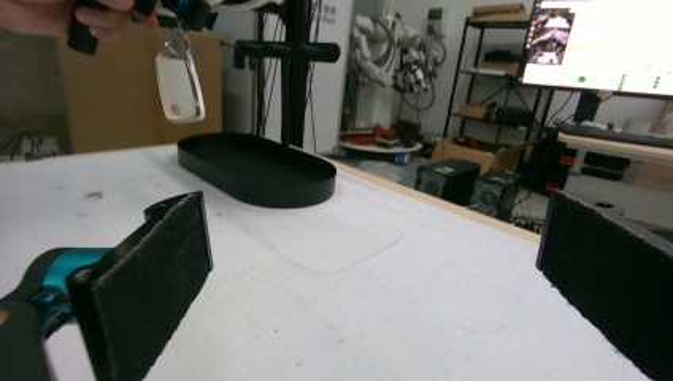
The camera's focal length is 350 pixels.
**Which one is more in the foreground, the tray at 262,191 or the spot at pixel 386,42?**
the tray at 262,191

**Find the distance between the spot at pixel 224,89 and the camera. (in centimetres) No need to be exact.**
~237 centimetres

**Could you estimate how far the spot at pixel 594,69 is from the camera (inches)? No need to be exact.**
~54 inches

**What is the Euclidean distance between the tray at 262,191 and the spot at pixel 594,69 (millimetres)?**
~1552 millimetres

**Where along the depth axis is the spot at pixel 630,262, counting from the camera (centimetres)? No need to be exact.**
~7 centimetres

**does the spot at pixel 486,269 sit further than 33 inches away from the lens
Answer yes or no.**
no

